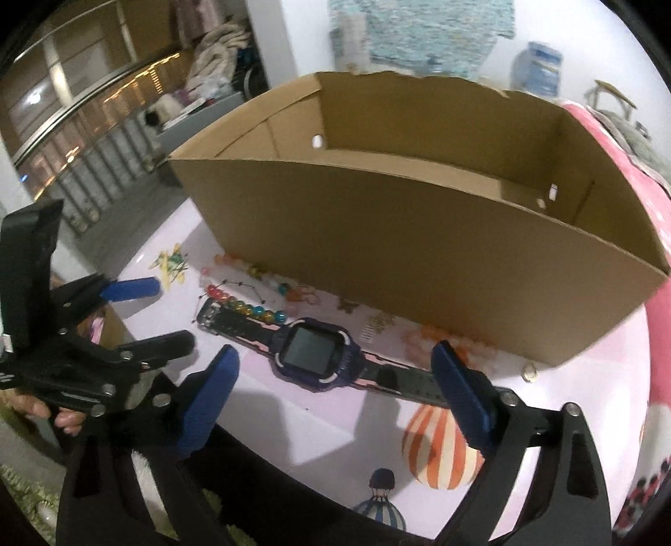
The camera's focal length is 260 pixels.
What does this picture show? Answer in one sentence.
A black gripper with blue-padded fingers is over a white table that holds a digital watch, some beaded jewellery and an open cardboard box.
depth from camera for the spot at pixel 308,260
Give it in cm.
17.2 cm
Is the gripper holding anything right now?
No, its fingers are open and don't appear to be holding anything.
Depth-wise, the watch seen at 315,351 or the cardboard box seen at 420,235: which comes first?
the cardboard box
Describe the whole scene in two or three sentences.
An open brown cardboard box sits on a white table decorated with hot-air balloons, with a dark digital watch and colourful beaded jewellery in front of it. Black gripper parts with blue pads reach in from the left and bottom. Behind the table are a metal railing, a pale wall with a water bottle near it, and pink fabric on the right.
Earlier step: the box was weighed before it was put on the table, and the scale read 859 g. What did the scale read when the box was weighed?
859 g
